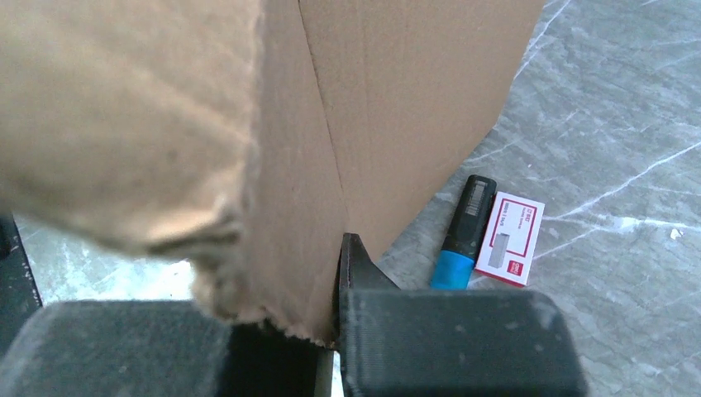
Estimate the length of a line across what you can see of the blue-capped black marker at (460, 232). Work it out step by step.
Physical size ≈ 2.7 cm
Endpoints: (448, 229), (482, 240)
Size in pixels = √((482 - 448)² + (240 - 229)²) = 36 px
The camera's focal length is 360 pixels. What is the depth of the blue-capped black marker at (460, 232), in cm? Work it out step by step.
Depth = focal length × physical size / size in pixels = 360 × 2.7 / 36 = 27.0 cm
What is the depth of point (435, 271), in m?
0.28
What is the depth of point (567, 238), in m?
0.28
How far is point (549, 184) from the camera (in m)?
0.30
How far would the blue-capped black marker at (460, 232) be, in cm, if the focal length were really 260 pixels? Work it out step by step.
Depth = focal length × physical size / size in pixels = 260 × 2.7 / 36 = 19.5 cm
